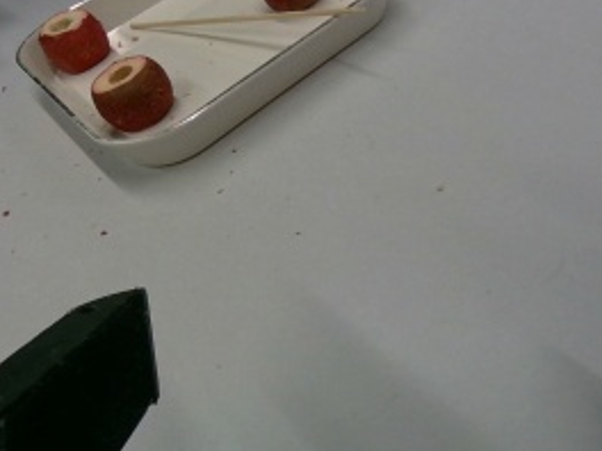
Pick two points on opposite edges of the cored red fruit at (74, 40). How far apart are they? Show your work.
Real size ≈ 2.9 cm
Edge pixels: (45, 55), (100, 28)
Size in the image = √((100 - 45)² + (55 - 28)²) = 61 px
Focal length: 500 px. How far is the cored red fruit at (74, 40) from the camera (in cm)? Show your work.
Depth = focal length · real size / size in the image = 500 · 2.9 / 61 = 23.8 cm
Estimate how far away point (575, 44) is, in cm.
18.3
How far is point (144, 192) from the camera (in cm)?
18.7
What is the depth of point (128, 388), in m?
0.083
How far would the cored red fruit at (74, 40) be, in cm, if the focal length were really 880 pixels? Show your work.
Depth = focal length · real size / size in the image = 880 · 2.9 / 61 = 41.8 cm
